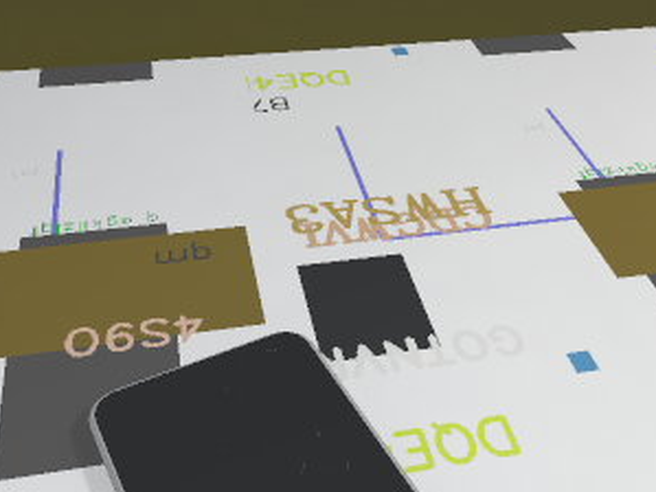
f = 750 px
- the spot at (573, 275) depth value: 0.294 m
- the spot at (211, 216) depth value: 0.318 m
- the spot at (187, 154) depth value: 0.354 m
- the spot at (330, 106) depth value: 0.391 m
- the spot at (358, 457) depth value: 0.216 m
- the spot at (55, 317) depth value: 0.270 m
